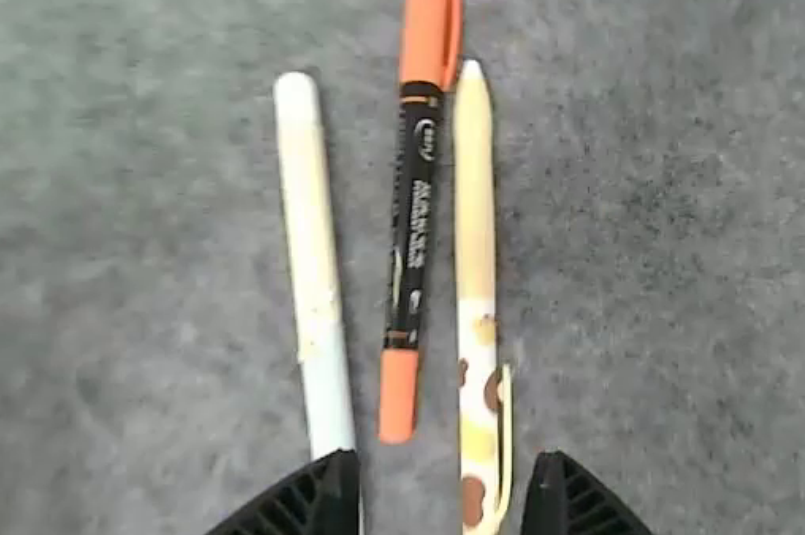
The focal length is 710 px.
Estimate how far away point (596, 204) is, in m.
0.221
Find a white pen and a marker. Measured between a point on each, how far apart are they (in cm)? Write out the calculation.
White pen: pixel (314, 295), depth ≈ 21.1 cm
Marker: pixel (414, 216), depth ≈ 21.4 cm
Difference across the image ≈ 3.8 cm
Depth difference = 21.4 - 21.1 = 0.3 cm
Straight-line distance = √(difference across the image² + depth difference²) = √(3.8² + 0.3²) = 3.8 cm
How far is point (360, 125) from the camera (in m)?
0.223
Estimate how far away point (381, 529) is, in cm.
21.6
